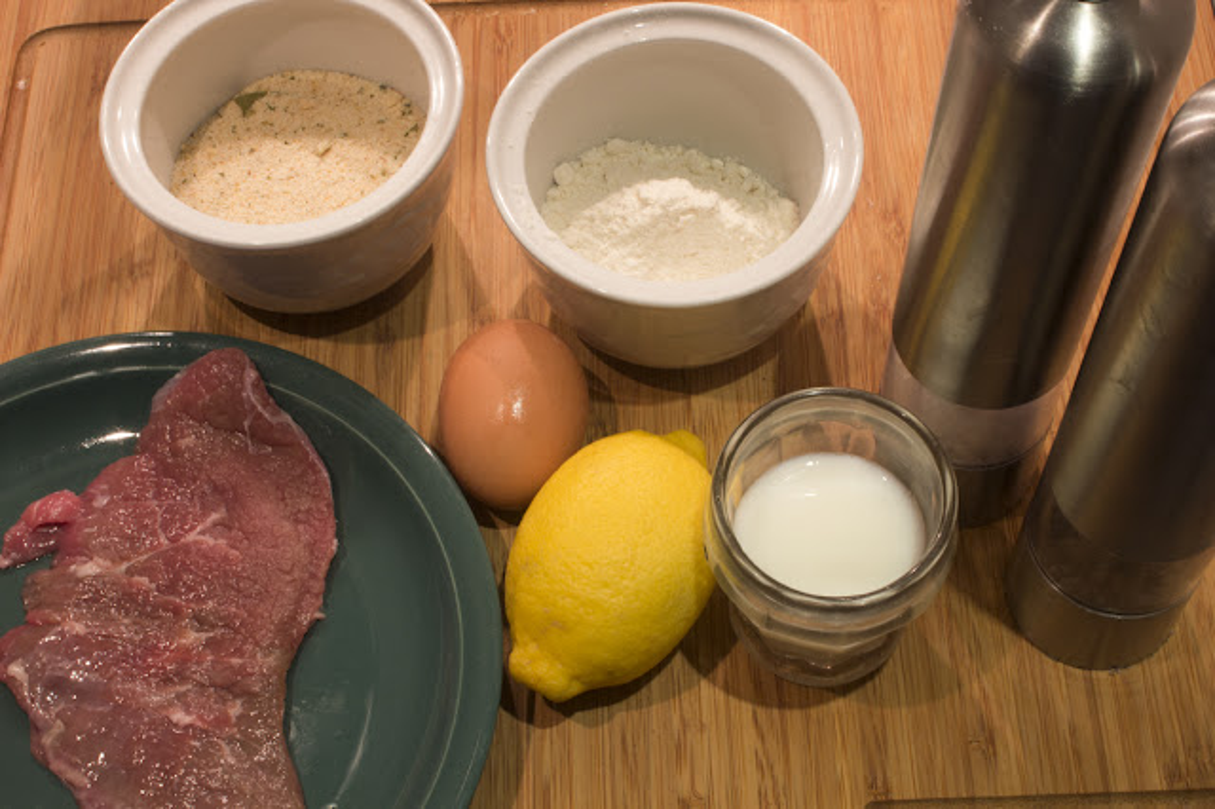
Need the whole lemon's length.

8.1 centimeters.

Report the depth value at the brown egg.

57.0 centimeters.

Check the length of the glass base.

4.1 centimeters.

